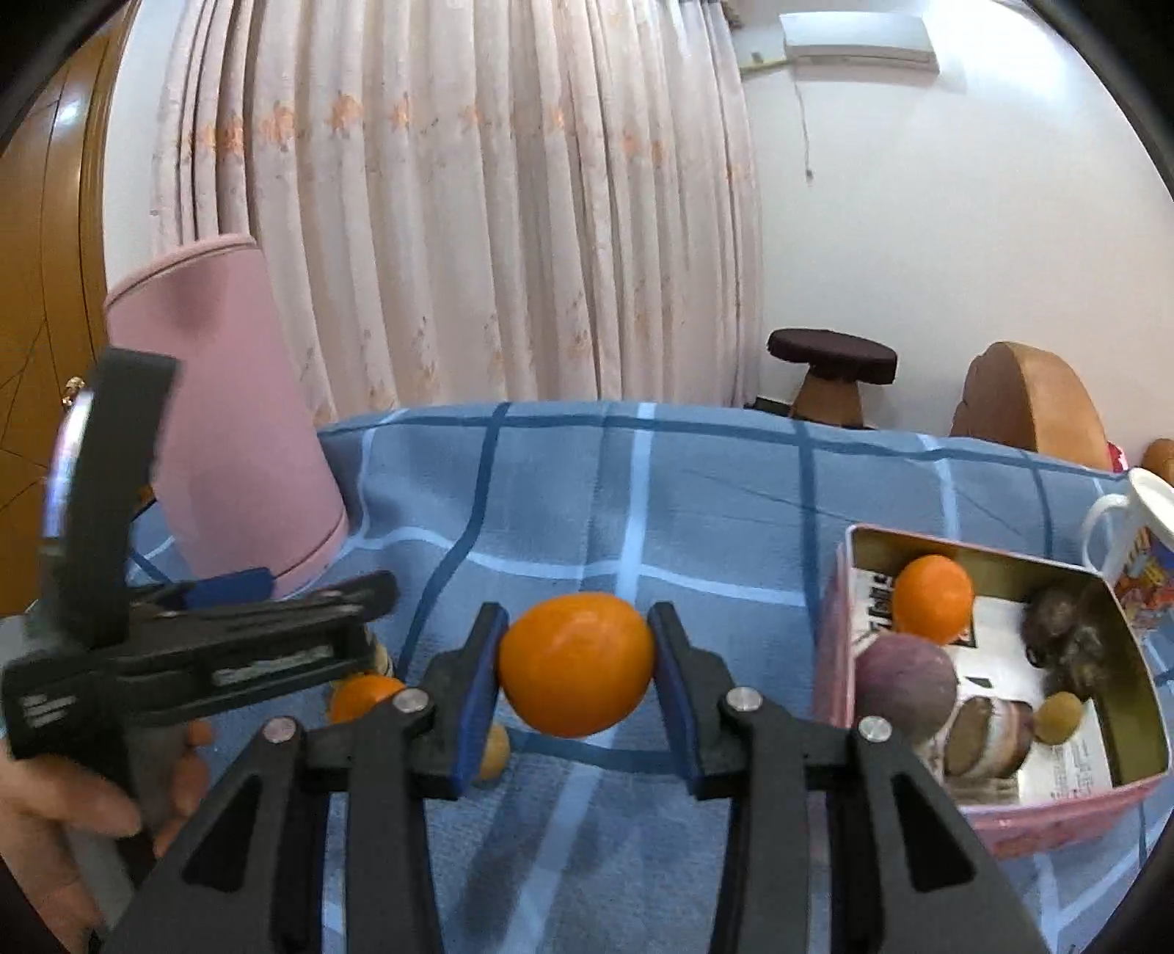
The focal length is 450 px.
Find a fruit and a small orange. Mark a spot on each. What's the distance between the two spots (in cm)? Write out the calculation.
Fruit: pixel (356, 693), depth: about 14.9 cm
Small orange: pixel (577, 657), depth: about 9.3 cm
Gap in the image plane: about 9.4 cm
Depth gap = 14.9 - 9.3 = 5.6 cm
Distance = sqrt(gap in the image plane^2 + depth gap^2) = sqrt(9.4^2 + 5.6^2) = 10.9 cm
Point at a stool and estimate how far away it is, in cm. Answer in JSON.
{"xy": [841, 359], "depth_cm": 155.9}
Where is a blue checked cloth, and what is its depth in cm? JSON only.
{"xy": [723, 514], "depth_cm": 25.0}
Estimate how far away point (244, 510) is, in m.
0.22
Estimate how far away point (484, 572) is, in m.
0.25
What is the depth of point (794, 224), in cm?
184.8
